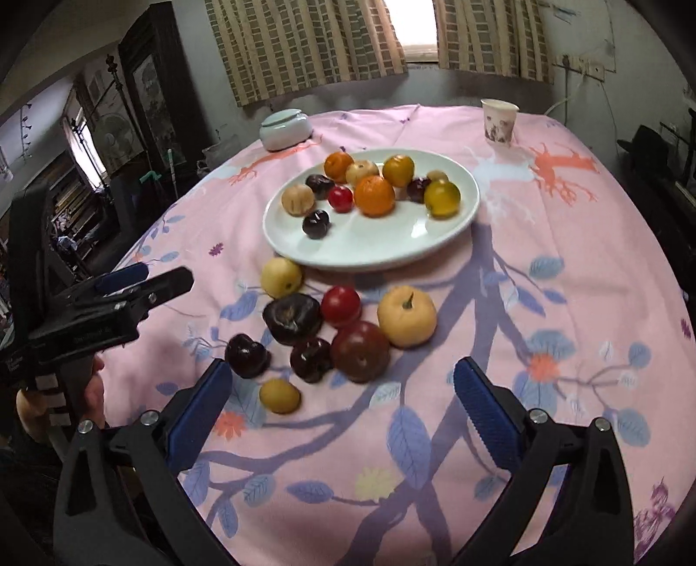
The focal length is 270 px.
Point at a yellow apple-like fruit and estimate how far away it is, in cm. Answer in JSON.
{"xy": [406, 317], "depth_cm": 18.1}
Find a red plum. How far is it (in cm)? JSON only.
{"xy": [341, 306], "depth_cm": 20.7}
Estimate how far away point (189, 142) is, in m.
1.359
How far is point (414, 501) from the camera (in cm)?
11.1
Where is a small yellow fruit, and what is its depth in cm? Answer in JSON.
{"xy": [280, 395], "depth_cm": 16.7}
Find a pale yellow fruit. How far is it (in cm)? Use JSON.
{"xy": [282, 275], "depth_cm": 24.1}
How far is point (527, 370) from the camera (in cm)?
15.0
